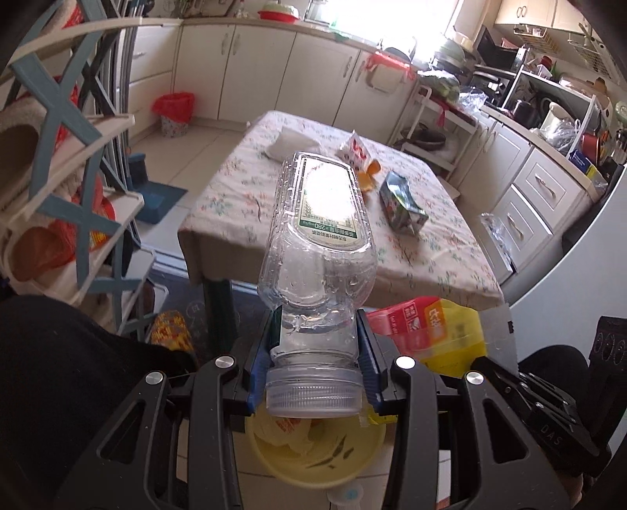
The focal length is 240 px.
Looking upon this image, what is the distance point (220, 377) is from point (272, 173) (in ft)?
1.104

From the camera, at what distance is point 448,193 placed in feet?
3.455

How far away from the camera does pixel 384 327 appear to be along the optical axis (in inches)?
7.32

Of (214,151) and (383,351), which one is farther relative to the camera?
(214,151)

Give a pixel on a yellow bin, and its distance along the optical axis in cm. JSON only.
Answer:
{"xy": [318, 451], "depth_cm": 39.2}

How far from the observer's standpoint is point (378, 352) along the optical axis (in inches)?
3.28

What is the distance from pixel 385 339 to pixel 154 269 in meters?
0.757

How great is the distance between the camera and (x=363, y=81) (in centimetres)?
110.0

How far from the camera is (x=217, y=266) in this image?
288mm

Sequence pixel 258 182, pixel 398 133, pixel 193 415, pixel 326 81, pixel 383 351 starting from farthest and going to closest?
pixel 398 133 > pixel 326 81 > pixel 258 182 > pixel 383 351 > pixel 193 415

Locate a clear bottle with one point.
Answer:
[318,220]

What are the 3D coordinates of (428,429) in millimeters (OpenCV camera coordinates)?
(29, 44, 44)

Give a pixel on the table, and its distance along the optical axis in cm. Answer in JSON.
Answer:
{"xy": [235, 188], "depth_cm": 30.4}

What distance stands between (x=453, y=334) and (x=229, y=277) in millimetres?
265

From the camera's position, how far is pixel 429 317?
17.0cm

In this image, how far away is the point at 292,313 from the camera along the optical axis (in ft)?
0.322

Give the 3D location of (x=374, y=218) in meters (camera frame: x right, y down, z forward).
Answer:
(0.095, -0.056, 0.356)

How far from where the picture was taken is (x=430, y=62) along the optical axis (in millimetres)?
1255

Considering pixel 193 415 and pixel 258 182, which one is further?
pixel 258 182

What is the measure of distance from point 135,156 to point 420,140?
4.408 feet
